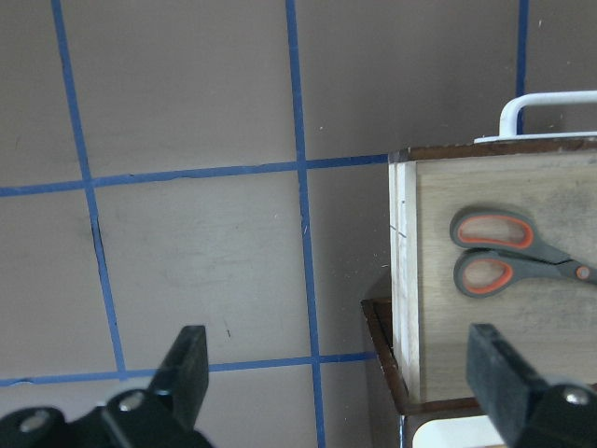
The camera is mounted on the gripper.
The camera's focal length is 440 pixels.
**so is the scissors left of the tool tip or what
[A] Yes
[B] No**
B

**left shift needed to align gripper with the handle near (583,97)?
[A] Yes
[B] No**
B

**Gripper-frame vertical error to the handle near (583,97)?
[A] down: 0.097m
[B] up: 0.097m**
B

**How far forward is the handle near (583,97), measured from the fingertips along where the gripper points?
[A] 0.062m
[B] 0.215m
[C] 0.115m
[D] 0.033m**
B

